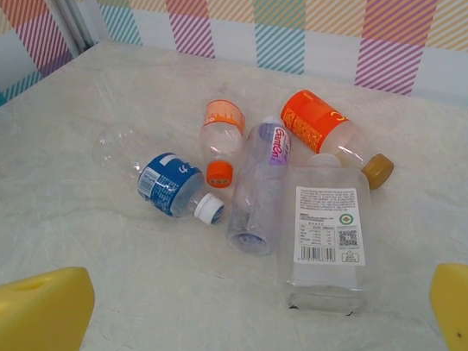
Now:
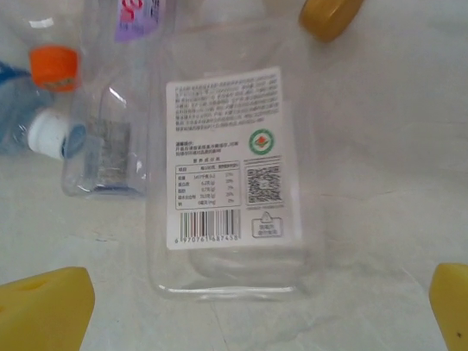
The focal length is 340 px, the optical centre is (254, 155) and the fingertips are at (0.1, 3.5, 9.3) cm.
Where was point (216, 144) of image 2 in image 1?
[321, 217]
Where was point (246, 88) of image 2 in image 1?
[337, 195]
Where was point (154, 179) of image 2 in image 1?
[287, 229]
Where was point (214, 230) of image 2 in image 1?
[320, 256]
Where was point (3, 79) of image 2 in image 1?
[194, 173]
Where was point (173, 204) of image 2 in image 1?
[298, 241]
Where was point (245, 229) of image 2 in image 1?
[338, 257]
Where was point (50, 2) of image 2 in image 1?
[227, 142]
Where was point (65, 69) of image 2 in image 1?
[227, 174]
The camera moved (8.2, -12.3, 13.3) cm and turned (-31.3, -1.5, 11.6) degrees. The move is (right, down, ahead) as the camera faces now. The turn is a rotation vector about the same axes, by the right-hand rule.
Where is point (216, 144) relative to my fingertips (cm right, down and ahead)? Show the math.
In image 1: (321, 217)
Lens distortion: small
With the camera's turn undone = (321, 217) rotated by (31.3, 1.5, -11.6) degrees = (327, 8)
Shift in y = 8 - 144 = -136 px
Pixels from centre = 8 - 155 = -147 px
Depth = (focal length × move down - pixels from centre × move ahead) / shift = (340 × (-12.3) - (-147) × 13.3) / (-136) = (-4182 - (-1955.1)) / (-136) = -2226.9 / (-136) = 16.4 cm
Right of the camera = (x - centre x) × depth / focal length = (216 - 254) × 16.4 / 340 = -1.8 cm
Down from the camera = (y - centre y) × depth / focal length = (144 - 155) × 16.4 / 340 = -0.5 cm
Offset = (right, down, depth) - fingertips = (-1.8, -0.5, 16.4) - (0.1, 3.5, 9.3) = (-1.9, -4.0, 7.1) cm
Between the fingers? no
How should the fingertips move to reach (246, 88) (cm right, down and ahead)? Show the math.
In image 1: (337, 195)
Lens distortion: small
With the camera's turn undone = (337, 195) rotated by (31.3, 1.5, -11.6) degrees = (343, -22)
Shift in y = -22 - 88 = -110 px
Pixels from centre = -22 - 155 = -177 px
Depth = (focal length × move down - pixels from centre × move ahead) / shift = (340 × (-12.3) - (-177) × 13.3) / (-110) = (-4182 - (-2354.1)) / (-110) = -1827.9 / (-110) = 16.6 cm
Right of the camera = (x - centre x) × depth / focal length = (246 - 254) × 16.6 / 340 = -0.4 cm
Down from the camera = (y - centre y) × depth / focal length = (88 - 155) × 16.6 / 340 = -3.3 cm
Offset = (right, down, depth) - fingertips = (-0.4, -3.3, 16.6) - (0.1, 3.5, 9.3) = (-0.5, -6.8, 7.3) cm
Between the fingers? no
